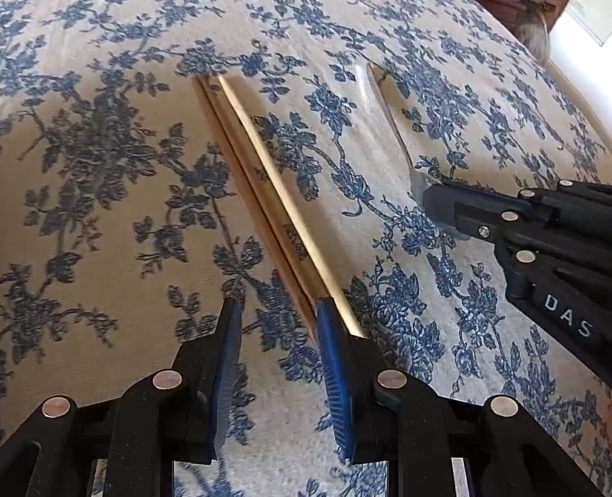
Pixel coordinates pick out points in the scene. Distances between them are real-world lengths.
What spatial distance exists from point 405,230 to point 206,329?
11.0cm

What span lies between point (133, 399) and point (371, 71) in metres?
0.248

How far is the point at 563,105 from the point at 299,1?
29.6 centimetres

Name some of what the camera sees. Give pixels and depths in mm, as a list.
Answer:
- chopsticks [275, 204]: 178 mm

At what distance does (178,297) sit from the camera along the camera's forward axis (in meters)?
0.148

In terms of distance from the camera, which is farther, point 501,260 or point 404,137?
point 404,137

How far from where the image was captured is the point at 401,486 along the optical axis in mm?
51

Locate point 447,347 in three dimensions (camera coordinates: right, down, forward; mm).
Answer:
(68, 49, 167)

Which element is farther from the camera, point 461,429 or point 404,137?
point 404,137

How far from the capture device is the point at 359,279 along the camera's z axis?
0.172 meters

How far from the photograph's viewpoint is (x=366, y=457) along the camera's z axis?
65 mm

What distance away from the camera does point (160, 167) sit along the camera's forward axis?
0.562ft

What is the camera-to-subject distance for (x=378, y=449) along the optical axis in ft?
0.213

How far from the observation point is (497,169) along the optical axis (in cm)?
23.0

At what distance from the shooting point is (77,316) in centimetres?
13.3

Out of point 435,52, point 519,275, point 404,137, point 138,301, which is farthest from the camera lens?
point 435,52

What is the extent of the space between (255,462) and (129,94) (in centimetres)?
20.2

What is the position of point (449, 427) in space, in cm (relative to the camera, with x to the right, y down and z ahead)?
(3.0, 3.7, 6.7)
